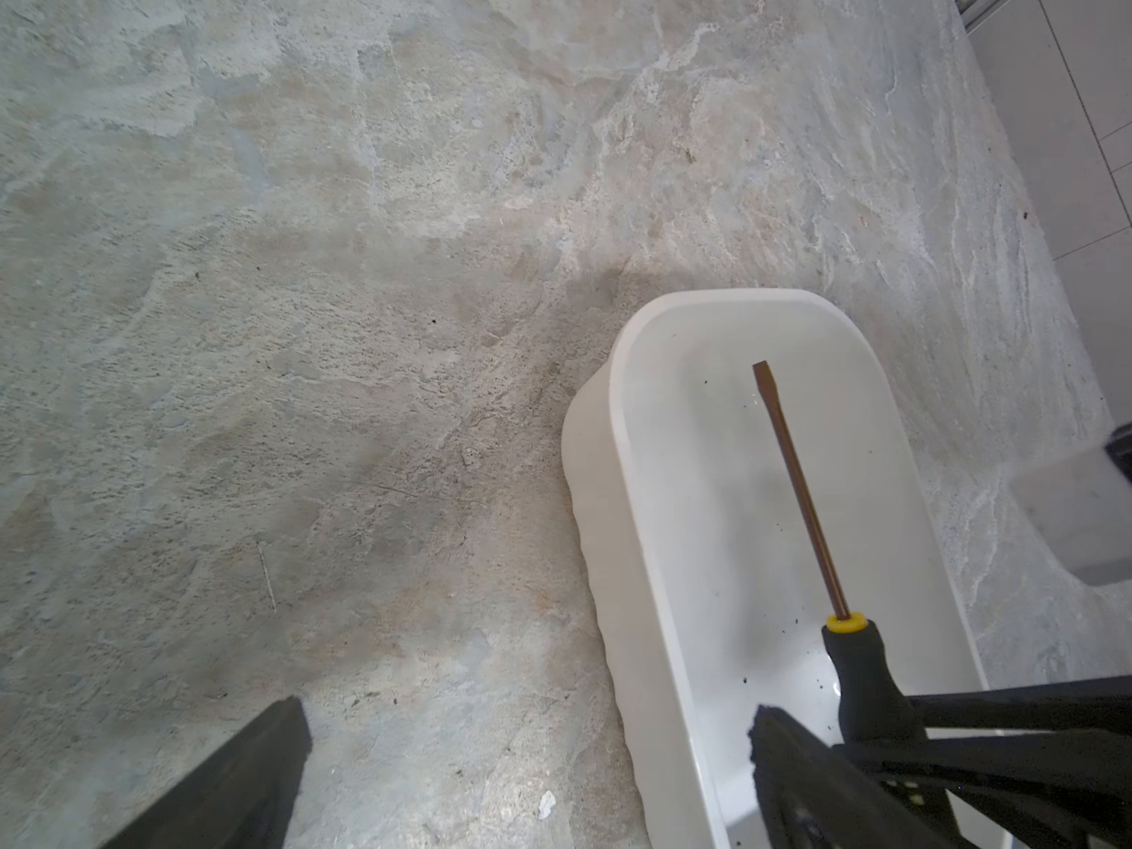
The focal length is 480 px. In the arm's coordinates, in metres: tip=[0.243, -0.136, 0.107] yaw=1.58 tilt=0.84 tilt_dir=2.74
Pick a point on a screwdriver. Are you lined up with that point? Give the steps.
Screwdriver: at (879, 714)
Going straight down, the gripper lands at: (432, 641)
Gap right in the picture ≈ 0.157 m
Gap up in the picture ≈ -0.024 m
Picture right, in the arm's axes = (cos(yaw), sin(yaw)) = (cos(1.58), sin(1.58)) = (-0.009, 1.000)
Picture up, in the arm's axes = (-sin(yaw), cos(yaw)) = (-1.000, -0.009)
Move = gap right × picture right + gap up × picture up = 0.157 × (-0.009, 1.000) + (-0.024) × (-1.000, -0.009) = (0.023, 0.157) m
Target = tip + move = (0.243, -0.136) + (0.023, 0.157) = (0.266, 0.021) m
Distance to move = √(0.023² + 0.157²) = 0.159 m
Lined up (within 0.02 m)? 0.159 ≥ 0.02, so no
